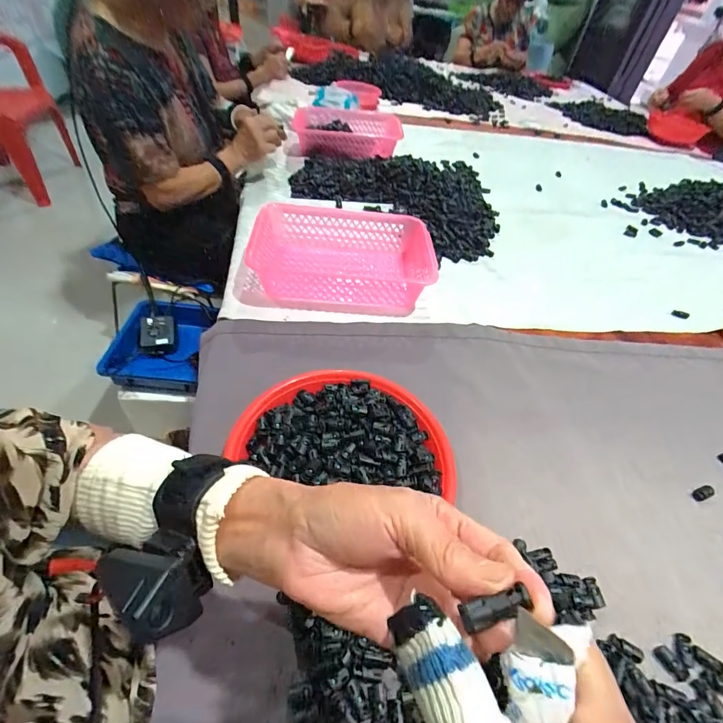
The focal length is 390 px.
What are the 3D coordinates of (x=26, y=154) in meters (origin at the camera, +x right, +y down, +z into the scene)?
(-1.376, -0.850, 1.598)

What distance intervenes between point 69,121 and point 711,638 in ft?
8.871

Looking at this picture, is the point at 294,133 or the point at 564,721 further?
the point at 294,133

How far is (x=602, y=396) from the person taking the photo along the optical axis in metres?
0.606

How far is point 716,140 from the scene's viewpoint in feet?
5.653

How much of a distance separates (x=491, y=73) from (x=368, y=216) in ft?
6.060

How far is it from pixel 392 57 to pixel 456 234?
1.317 m

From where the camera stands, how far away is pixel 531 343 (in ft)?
2.166

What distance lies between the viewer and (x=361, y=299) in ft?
2.166

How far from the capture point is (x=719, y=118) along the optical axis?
1.662 meters

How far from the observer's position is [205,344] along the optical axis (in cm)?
59.9

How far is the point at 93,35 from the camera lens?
673 mm

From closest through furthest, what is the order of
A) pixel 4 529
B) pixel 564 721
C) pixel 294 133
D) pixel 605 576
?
pixel 564 721 < pixel 4 529 < pixel 605 576 < pixel 294 133

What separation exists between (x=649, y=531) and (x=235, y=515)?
49.3 centimetres

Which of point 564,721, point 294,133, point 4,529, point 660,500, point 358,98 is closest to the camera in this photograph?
point 564,721

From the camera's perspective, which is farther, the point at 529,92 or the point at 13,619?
the point at 529,92

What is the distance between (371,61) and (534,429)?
181.2cm

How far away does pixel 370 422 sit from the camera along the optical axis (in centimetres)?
47.5

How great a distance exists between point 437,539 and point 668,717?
0.370m

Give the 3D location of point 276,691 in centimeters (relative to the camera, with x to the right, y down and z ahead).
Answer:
(-7.0, 27.1, 31.9)

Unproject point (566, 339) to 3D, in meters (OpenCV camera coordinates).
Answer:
(0.358, -0.039, 0.679)

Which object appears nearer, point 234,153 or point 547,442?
point 547,442

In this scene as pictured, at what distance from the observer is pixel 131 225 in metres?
0.948
